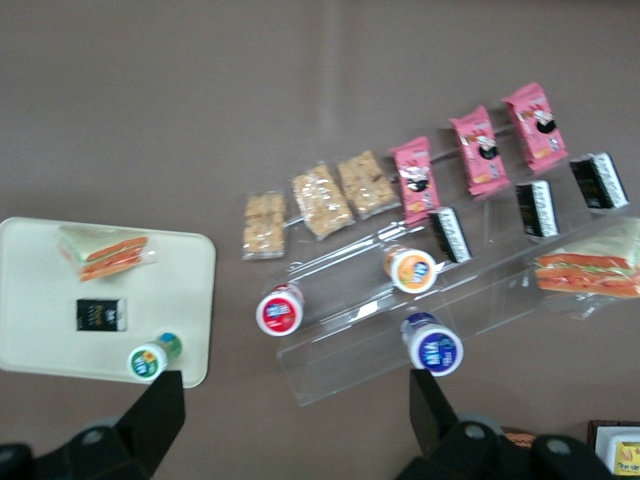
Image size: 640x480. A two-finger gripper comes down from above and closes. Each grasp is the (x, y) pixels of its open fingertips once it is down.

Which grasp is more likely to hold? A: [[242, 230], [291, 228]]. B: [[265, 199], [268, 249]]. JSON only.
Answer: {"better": "A", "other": "finger_hits_object"}

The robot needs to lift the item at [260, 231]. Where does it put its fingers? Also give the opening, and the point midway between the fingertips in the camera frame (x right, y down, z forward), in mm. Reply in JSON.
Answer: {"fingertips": [[242, 224], [291, 224]], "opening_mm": 81, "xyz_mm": [-93, -26, 626]}

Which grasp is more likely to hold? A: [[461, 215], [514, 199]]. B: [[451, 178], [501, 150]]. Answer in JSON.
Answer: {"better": "B", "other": "misses"}

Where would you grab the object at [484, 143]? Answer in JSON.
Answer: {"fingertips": [[445, 156], [499, 140]]}

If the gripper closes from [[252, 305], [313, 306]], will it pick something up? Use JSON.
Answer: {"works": true}

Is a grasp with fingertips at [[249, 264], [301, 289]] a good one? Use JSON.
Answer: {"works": false, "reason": "slips"}

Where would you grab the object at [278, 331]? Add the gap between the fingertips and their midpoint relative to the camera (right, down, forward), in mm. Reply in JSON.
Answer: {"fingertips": [[257, 294], [307, 323]], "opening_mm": 77, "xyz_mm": [-56, 92, 516]}

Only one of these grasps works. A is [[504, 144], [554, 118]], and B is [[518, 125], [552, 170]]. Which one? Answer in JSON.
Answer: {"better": "A", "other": "finger_hits_object"}

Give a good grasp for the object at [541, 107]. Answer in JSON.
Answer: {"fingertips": [[495, 121], [547, 95]]}

